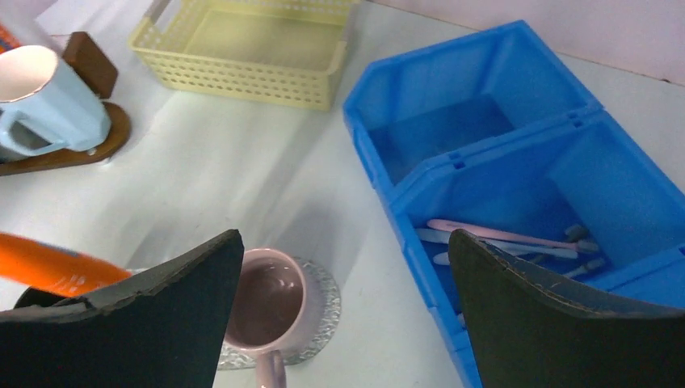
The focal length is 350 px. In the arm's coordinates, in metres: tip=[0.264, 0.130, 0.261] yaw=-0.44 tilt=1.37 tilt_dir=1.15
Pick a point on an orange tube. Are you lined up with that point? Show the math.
Orange tube: pixel (56, 270)
Spot straight below the gripper: (361, 320)
Gap right in the image ~ -0.172 m
Gap up in the image ~ 0.000 m
Image right, in the arm's axes = (cos(yaw), sin(yaw)) = (cos(-0.44), sin(-0.44)) = (0.905, -0.426)
Image up, in the arm's axes = (-sin(yaw), cos(yaw)) = (0.426, 0.905)
Move = gap right * image right + gap up * image up = -0.172 * (0.905, -0.426) + 0.000 * (0.426, 0.905) = (-0.156, 0.073) m
Target = tip + move = (0.264, 0.130) + (-0.156, 0.073) = (0.108, 0.203) m
Length of the move = sqrt((-0.156)**2 + 0.073**2) = 0.172 m
Lined up (within 0.02 m)? 0.172 >= 0.02, so no
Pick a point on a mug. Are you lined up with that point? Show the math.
Mug: pixel (48, 100)
Spot straight below the gripper: (361, 320)
Gap right in the image ~ -0.330 m
Gap up in the image ~ 0.207 m
Image right, in the arm's axes = (cos(yaw), sin(yaw)) = (cos(-0.44), sin(-0.44)) = (0.905, -0.426)
Image up, in the arm's axes = (-sin(yaw), cos(yaw)) = (0.426, 0.905)
Move = gap right * image right + gap up * image up = -0.330 * (0.905, -0.426) + 0.207 * (0.426, 0.905) = (-0.210, 0.328) m
Target = tip + move = (0.264, 0.130) + (-0.210, 0.328) = (0.054, 0.458) m
Length of the move = sqrt((-0.210)**2 + 0.328**2) = 0.389 m
Lined up (within 0.02 m)? 0.389 >= 0.02, so no
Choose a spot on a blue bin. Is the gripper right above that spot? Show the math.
Blue bin: pixel (495, 149)
Spot straight below the gripper: (361, 320)
Gap right in the image ~ 0.135 m
Gap up in the image ~ 0.141 m
Image right, in the arm's axes = (cos(yaw), sin(yaw)) = (cos(-0.44), sin(-0.44)) = (0.905, -0.426)
Image up, in the arm's axes = (-sin(yaw), cos(yaw)) = (0.426, 0.905)
Move = gap right * image right + gap up * image up = 0.135 * (0.905, -0.426) + 0.141 * (0.426, 0.905) = (0.182, 0.070) m
Target = tip + move = (0.264, 0.130) + (0.182, 0.070) = (0.446, 0.200) m
Length of the move = sqrt(0.182**2 + 0.070**2) = 0.195 m
Lined up (within 0.02 m)? 0.195 >= 0.02, so no
